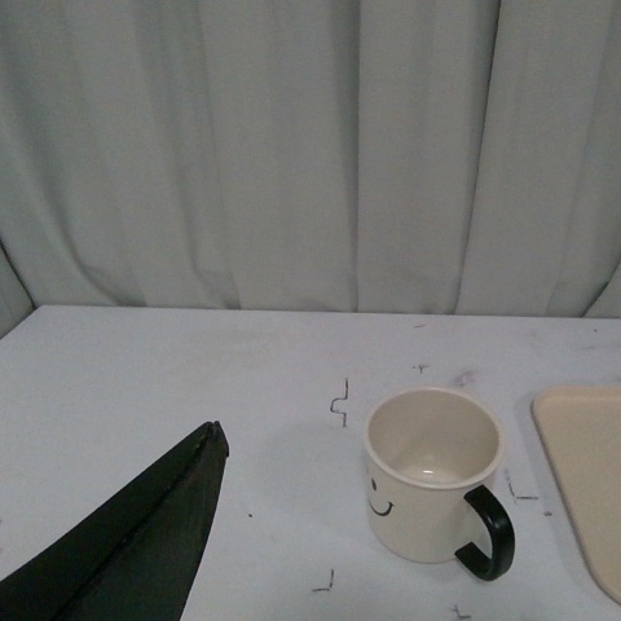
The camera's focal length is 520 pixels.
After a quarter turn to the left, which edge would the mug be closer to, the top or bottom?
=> top
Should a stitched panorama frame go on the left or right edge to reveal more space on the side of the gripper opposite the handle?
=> left
